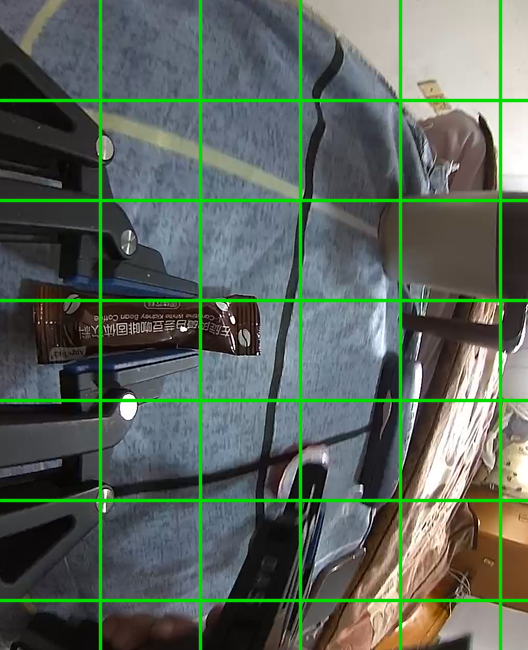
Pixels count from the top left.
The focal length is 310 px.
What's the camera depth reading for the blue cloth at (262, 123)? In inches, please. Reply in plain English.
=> In this image, the depth of the blue cloth at (262, 123) is roughly 5.2 in.
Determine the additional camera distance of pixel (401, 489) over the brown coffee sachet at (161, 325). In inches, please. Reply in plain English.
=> The distance from the camera to pixel (401, 489) minus the distance to the brown coffee sachet at (161, 325) comes out to 16.9 in.
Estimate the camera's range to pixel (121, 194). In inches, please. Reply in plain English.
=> In this image, the depth of pixel (121, 194) is roughly 4.1 in.
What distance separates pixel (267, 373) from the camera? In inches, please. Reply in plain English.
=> The distance between the lens and pixel (267, 373) is 6.5 in.
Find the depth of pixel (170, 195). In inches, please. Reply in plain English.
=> From the viewpoint of this photo, pixel (170, 195) is 4.6 in away.
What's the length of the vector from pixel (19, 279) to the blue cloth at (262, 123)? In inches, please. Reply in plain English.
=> The 3D distance between pixel (19, 279) and the blue cloth at (262, 123) comes to 5.1 in.
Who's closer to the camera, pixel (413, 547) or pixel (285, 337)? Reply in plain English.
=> When pixel (413, 547) and pixel (285, 337) are compared by distance to the camera, the closer is pixel (285, 337).
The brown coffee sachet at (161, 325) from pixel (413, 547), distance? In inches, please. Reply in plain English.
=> The 3D distance between the brown coffee sachet at (161, 325) and pixel (413, 547) comes to 53.7 in.
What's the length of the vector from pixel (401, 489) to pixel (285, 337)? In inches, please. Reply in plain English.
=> Pixel (401, 489) and pixel (285, 337) sit about 22.2 in from each other.
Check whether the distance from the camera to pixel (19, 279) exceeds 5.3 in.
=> No.
